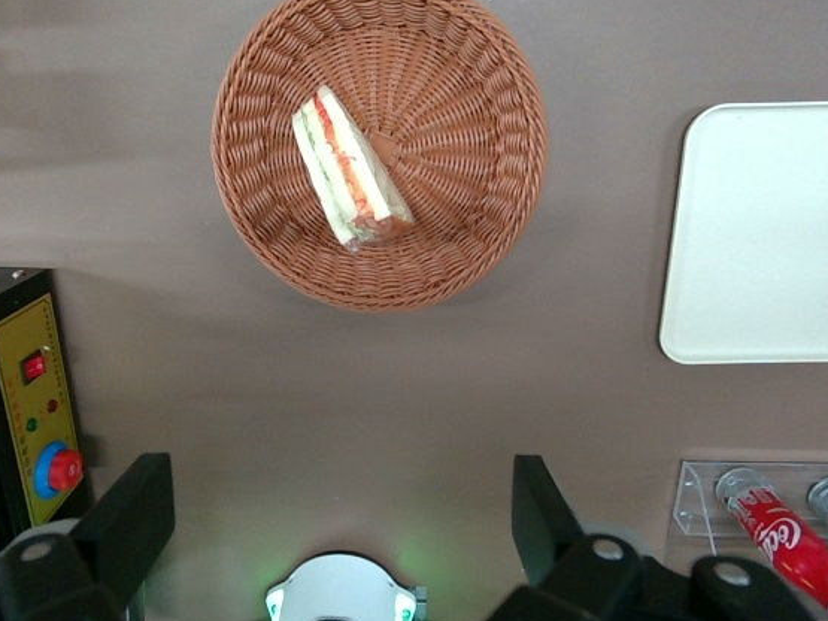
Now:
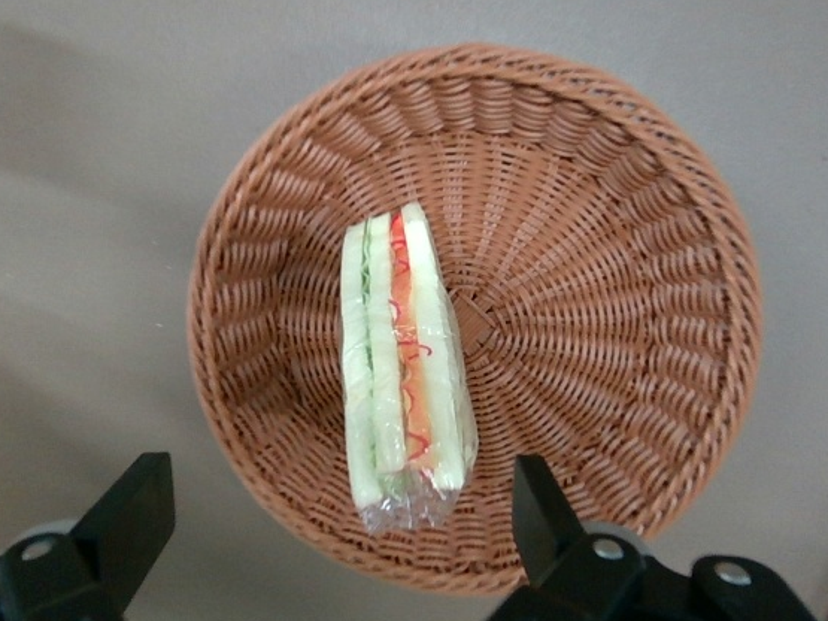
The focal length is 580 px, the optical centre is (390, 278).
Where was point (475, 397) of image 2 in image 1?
[404, 190]
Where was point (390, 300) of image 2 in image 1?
[326, 142]
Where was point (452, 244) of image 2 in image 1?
[355, 101]
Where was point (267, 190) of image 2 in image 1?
[238, 110]
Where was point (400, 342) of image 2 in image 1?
[338, 160]
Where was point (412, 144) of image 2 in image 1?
[310, 52]
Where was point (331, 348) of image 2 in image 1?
[312, 193]
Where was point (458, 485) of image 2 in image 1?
[388, 214]
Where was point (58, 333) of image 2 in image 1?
[150, 251]
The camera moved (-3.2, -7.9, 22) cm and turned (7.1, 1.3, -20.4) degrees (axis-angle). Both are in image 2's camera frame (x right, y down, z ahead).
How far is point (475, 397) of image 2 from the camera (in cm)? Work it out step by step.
Same point in image 1: (404, 190)
Lens distortion: small
Without the rotation = (404, 190) rotated by (-7.1, -1.3, 20.4) degrees = (408, 269)
Parallax in y = 269 - 397 = -128 px
Pixels from centre = 269 - 278 = -9 px
Depth = (focal length * move down - pixels from centre * move ahead) / parallax = (580 * (-7.9) - (-9) * 22) / (-128) = (-4582 - (-198)) / (-128) = -4384 / (-128) = 34.2 cm
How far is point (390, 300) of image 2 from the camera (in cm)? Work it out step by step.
Same point in image 1: (326, 142)
Lens distortion: small
Without the rotation = (326, 142) rotated by (-7.1, -1.3, 20.4) degrees = (352, 199)
Parallax in y = 199 - 300 = -101 px
Pixels from centre = 199 - 278 = -79 px
Depth = (focal length * move down - pixels from centre * move ahead) / parallax = (580 * (-7.9) - (-79) * 22) / (-101) = (-4582 - (-1738)) / (-101) = -2844 / (-101) = 28.2 cm
